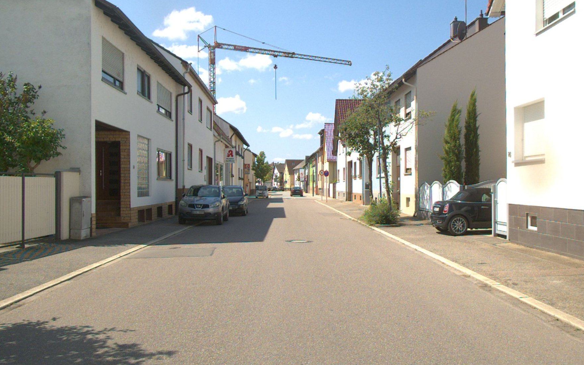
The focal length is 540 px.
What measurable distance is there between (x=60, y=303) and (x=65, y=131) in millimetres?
9378

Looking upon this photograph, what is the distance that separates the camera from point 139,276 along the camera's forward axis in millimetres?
9323

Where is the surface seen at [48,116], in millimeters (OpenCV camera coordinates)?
(-7015, -1818, 15737)

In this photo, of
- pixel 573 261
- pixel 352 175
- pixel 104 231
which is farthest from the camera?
pixel 352 175

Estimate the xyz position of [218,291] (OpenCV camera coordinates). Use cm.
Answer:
(-108, 152, 787)

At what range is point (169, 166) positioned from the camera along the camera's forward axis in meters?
26.6

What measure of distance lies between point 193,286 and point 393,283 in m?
3.16

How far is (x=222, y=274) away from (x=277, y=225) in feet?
37.8

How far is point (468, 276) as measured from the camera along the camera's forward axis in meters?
9.39

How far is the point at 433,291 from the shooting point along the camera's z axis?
7.85 meters

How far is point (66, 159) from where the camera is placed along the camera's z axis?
15.7m

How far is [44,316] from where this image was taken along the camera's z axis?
665 cm

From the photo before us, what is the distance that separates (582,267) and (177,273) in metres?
7.29

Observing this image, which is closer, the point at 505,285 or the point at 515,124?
the point at 505,285

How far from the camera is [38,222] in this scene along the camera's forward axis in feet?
44.3

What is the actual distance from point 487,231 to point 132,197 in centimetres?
1233

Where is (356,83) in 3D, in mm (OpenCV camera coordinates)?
(2613, -3829, 21728)

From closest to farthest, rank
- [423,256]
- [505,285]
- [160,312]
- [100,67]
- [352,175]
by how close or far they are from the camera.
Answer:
[160,312]
[505,285]
[423,256]
[100,67]
[352,175]

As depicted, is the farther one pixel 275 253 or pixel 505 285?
pixel 275 253

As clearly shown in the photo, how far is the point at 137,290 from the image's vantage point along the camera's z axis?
8.05 m

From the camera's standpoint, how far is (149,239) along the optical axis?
1596 cm

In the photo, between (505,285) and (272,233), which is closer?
(505,285)

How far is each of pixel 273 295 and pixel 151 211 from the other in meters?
16.1
